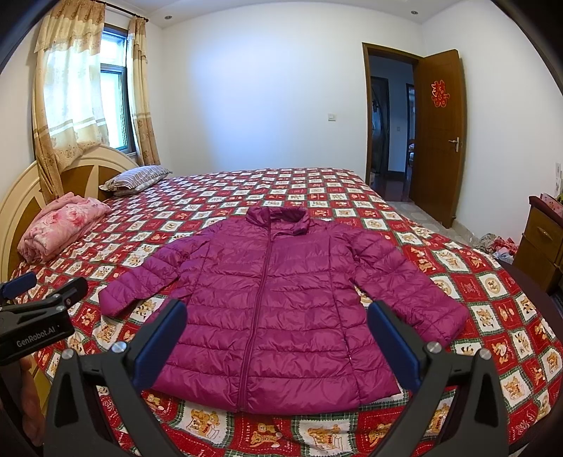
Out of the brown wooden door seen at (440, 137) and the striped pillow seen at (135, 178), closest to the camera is the striped pillow.
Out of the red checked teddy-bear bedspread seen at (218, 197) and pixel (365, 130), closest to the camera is the red checked teddy-bear bedspread seen at (218, 197).
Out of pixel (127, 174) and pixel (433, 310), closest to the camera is pixel (433, 310).
